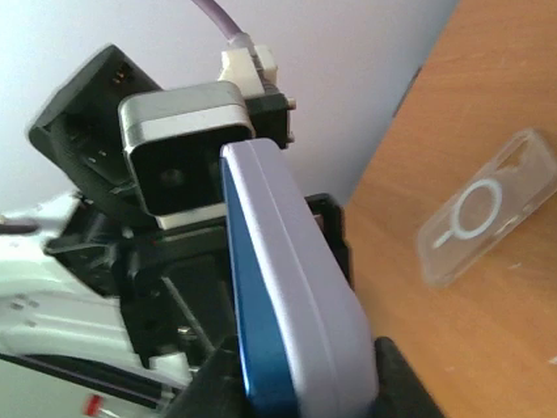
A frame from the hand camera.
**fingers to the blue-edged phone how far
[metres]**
0.021 m

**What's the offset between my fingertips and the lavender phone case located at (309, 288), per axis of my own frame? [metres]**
left: 0.000 m, up: 0.021 m, back: 0.007 m

